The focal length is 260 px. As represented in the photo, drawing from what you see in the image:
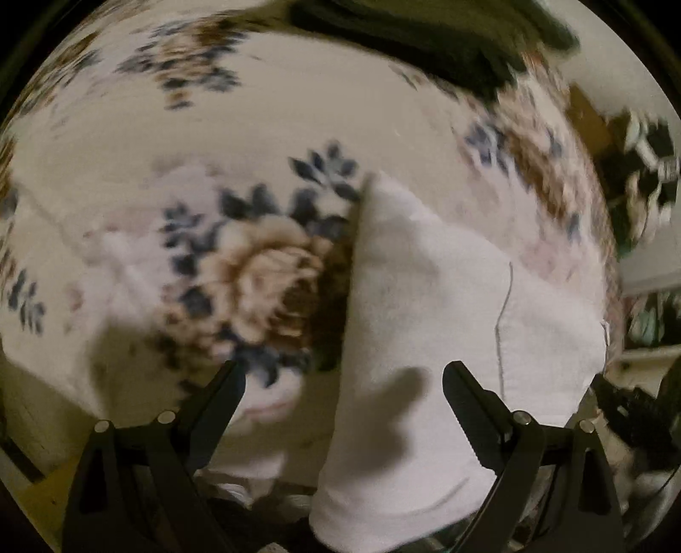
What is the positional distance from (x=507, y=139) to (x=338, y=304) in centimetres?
30.4

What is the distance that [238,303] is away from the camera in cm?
19.5

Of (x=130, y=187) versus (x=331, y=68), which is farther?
(x=331, y=68)

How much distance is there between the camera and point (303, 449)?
0.198m

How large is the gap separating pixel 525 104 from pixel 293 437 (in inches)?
25.17

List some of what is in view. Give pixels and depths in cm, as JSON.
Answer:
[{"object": "floral blanket", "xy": [297, 106], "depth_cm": 17.4}]

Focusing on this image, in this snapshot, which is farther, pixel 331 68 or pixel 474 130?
pixel 474 130

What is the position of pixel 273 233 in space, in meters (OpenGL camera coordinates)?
(-0.058, 0.047, -0.206)

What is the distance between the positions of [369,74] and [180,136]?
0.624ft

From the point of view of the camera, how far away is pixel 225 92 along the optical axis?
0.158m

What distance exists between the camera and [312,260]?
0.717ft

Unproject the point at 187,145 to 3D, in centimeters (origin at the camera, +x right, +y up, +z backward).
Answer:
(-11.8, 11.0, -14.9)

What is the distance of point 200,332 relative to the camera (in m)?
0.180

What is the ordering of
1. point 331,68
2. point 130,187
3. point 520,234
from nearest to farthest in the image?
point 130,187
point 331,68
point 520,234

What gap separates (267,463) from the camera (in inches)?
7.26

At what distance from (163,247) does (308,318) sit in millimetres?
133

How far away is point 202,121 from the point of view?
152 millimetres

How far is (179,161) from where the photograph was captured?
0.150 meters
